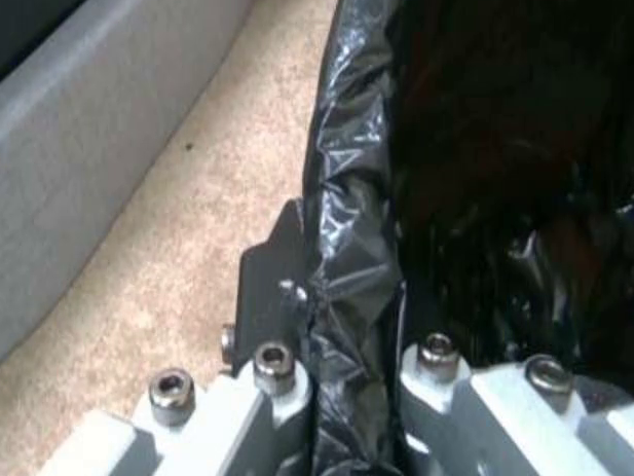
The liner at pixel (378, 124) appears at a camera distance of 4.8 inches.
Straight-line distance, the spot at pixel (207, 355) to the liner at pixel (378, 124): 15.3 inches.
In this photo, of the spot at pixel (21, 381) and the spot at pixel (172, 47), the one closer to the camera is the spot at pixel (21, 381).
The straight-line distance between the spot at pixel (142, 53) and the spot at pixel (172, 47) is 2.5 inches.
Straight-line distance, the spot at pixel (21, 381) to the spot at pixel (85, 78): 9.5 inches.
The distance of the spot at pixel (237, 165) from the spot at pixel (353, 160) is about 21.0 inches.
